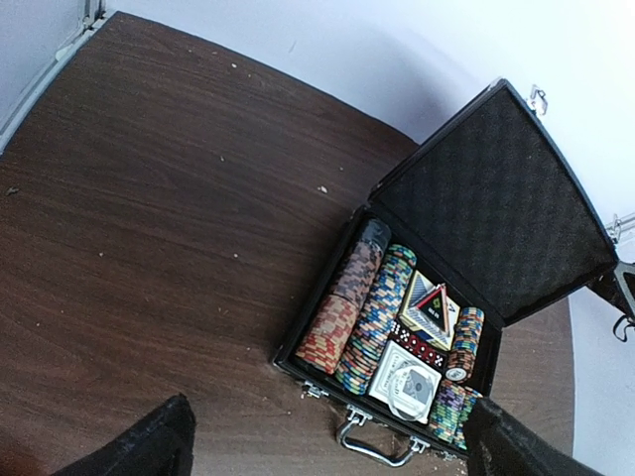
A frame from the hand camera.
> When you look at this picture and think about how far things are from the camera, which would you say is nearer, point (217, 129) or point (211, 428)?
Point (211, 428)
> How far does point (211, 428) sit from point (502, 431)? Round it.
0.26 m
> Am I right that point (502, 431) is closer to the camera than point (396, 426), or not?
Yes
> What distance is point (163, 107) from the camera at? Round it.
0.32 m
